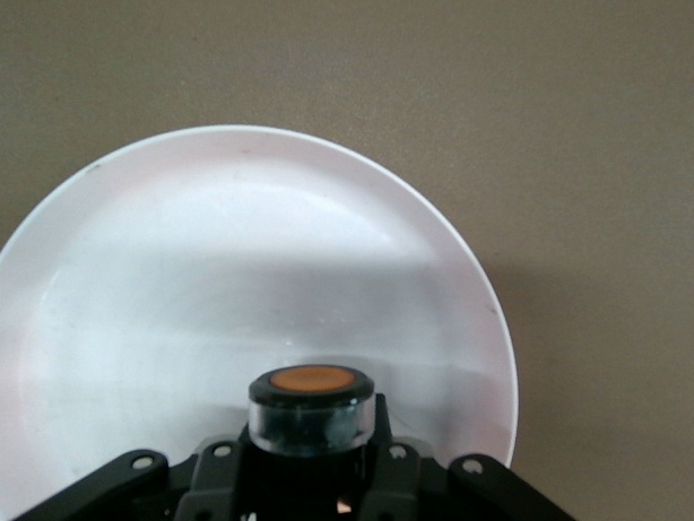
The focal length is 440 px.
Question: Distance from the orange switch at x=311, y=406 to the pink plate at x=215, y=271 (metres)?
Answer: The orange switch at x=311, y=406 lies at a distance from the pink plate at x=215, y=271 of about 0.069 m.

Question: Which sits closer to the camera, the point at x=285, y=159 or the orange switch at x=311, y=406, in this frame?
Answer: Depth-wise, of the point at x=285, y=159 and the orange switch at x=311, y=406, the nearer is the orange switch at x=311, y=406.

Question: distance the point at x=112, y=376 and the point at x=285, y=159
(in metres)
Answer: distance from the point at x=112, y=376 to the point at x=285, y=159 is roughly 0.103 m

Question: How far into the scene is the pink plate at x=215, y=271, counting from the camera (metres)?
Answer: The camera depth at the pink plate at x=215, y=271 is 0.157 m.

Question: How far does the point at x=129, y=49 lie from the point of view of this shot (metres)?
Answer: The depth of the point at x=129, y=49 is 0.157 m.

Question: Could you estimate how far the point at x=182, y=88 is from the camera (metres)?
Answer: The camera's distance to the point at x=182, y=88 comes out to 0.158 m.

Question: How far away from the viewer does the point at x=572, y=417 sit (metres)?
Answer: The point at x=572, y=417 has a depth from the camera of 0.161 m.

